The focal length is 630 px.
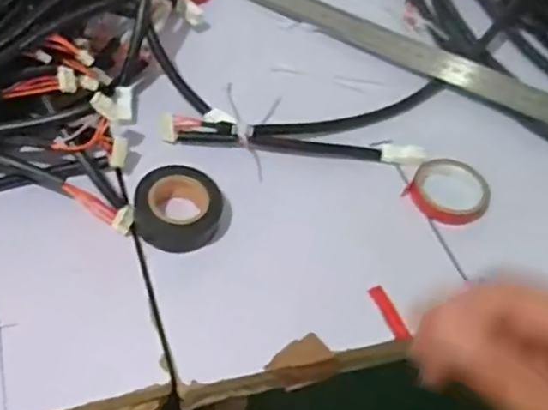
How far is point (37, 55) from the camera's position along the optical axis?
38.2 centimetres

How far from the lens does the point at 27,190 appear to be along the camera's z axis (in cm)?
40.7

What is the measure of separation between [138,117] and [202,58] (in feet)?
0.257

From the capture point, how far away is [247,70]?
0.481 metres

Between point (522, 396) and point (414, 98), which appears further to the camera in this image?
point (414, 98)

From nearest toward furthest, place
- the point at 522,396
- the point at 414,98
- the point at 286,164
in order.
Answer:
the point at 522,396, the point at 286,164, the point at 414,98

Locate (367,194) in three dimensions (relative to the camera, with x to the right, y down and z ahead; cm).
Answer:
(6.0, -0.7, 43.0)

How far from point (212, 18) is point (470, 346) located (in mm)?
345

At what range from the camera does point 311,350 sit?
358 millimetres

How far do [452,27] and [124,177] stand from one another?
0.293 metres

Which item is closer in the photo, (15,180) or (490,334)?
(490,334)

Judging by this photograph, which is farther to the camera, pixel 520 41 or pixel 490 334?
pixel 520 41

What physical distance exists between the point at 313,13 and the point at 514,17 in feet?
0.508

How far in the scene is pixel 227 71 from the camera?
0.478 m

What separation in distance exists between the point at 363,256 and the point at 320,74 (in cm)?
15.6

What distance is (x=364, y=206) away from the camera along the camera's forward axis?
0.424 m

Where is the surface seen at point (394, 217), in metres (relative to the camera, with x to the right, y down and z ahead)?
(0.075, 0.008, 0.421)

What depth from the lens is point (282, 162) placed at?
0.434 m

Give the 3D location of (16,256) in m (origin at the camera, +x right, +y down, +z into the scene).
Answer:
(-0.177, 0.035, 0.412)

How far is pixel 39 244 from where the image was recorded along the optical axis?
1.377ft

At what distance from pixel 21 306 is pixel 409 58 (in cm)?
34.1

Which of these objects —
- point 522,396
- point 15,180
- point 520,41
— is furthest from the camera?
point 520,41

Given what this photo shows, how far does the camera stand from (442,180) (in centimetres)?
43.6
